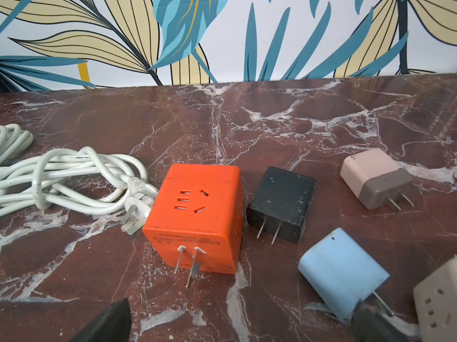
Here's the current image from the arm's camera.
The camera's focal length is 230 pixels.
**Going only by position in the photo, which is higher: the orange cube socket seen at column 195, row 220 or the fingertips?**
The orange cube socket seen at column 195, row 220

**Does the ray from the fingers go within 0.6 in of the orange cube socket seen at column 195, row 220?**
No

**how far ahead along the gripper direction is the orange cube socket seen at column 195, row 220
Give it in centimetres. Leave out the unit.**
6.2

